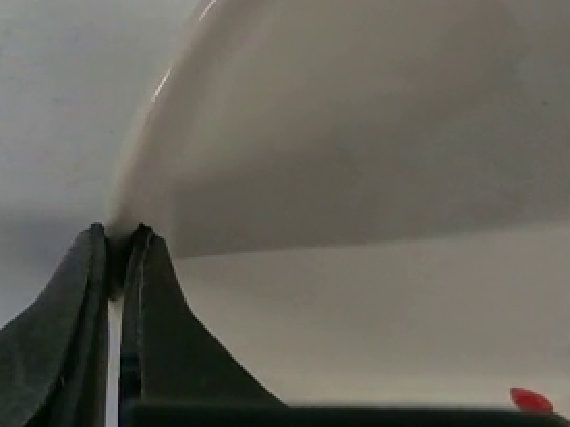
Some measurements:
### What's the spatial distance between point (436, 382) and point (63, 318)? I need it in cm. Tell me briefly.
The straight-line distance between point (436, 382) and point (63, 318) is 11.9 cm.

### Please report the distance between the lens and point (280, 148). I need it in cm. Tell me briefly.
The z-distance from the camera to point (280, 148) is 15.2 cm.

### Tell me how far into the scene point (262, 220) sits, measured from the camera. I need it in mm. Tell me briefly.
The estimated depth of point (262, 220) from the camera is 161 mm.

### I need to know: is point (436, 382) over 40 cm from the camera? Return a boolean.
false

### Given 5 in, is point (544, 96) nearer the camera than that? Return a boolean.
false

